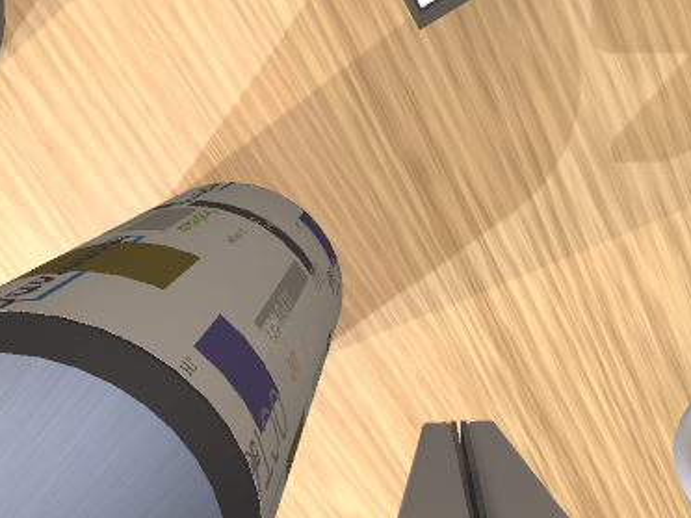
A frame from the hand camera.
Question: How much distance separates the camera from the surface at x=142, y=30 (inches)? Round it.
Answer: 8 in

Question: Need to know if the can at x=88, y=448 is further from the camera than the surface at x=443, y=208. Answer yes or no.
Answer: no

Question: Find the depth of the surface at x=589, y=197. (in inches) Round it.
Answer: 8 in

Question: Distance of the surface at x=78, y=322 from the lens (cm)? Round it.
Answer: 10 cm

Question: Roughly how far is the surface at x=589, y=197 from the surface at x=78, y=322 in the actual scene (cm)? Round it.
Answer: 15 cm

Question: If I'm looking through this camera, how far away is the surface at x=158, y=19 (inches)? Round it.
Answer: 8 in

